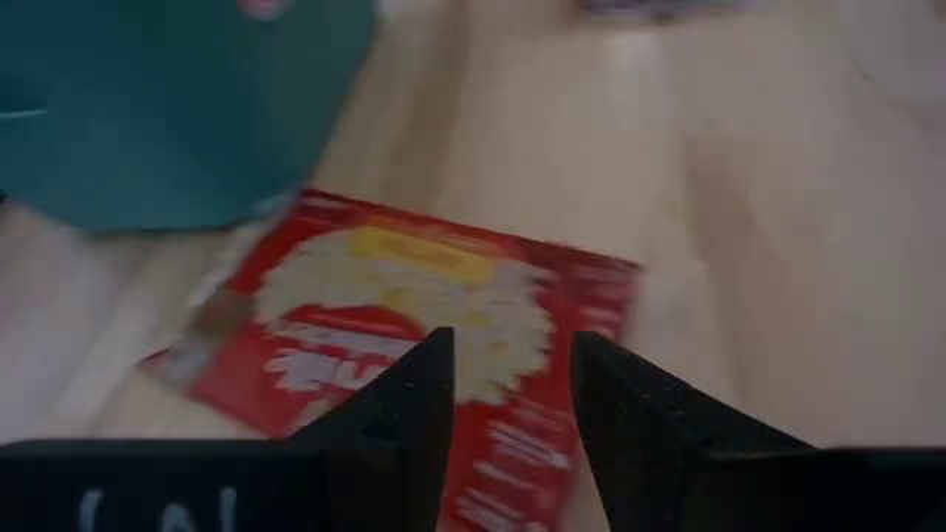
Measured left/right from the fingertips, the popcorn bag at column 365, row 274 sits 2 in left.
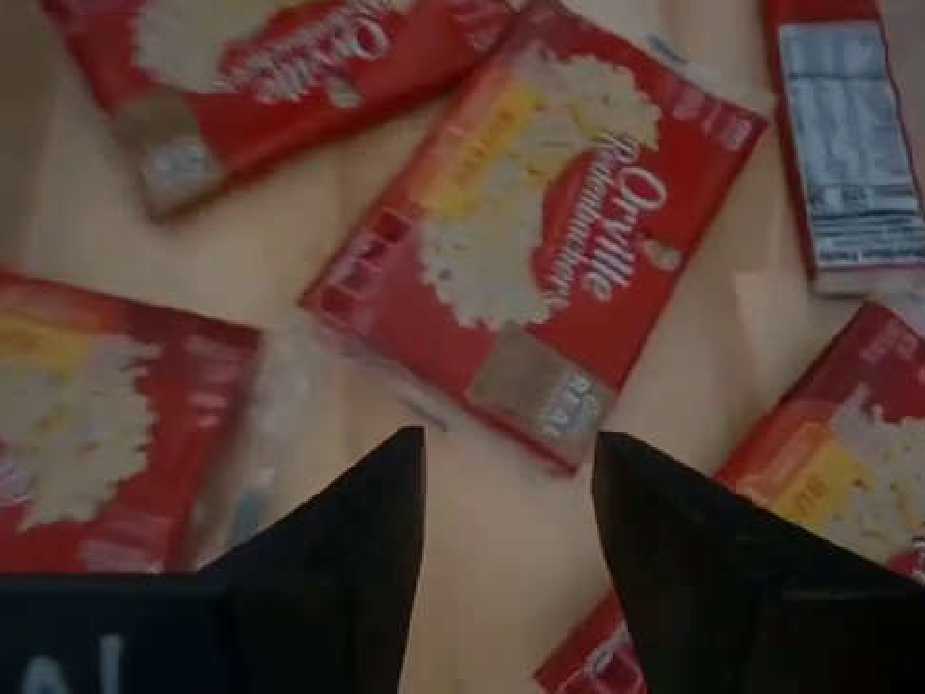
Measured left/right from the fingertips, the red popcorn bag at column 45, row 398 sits 5 in left.
